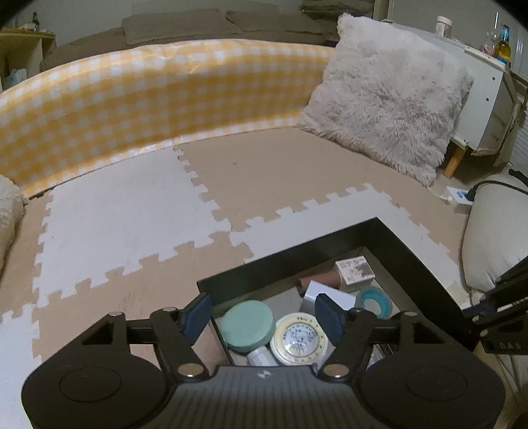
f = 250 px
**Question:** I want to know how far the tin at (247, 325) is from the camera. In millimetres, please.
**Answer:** 200 millimetres

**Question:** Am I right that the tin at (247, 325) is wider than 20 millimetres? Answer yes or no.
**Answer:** yes

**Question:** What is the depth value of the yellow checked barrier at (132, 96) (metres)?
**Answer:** 0.336 metres

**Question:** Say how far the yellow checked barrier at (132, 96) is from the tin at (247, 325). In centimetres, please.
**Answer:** 41.8 centimetres

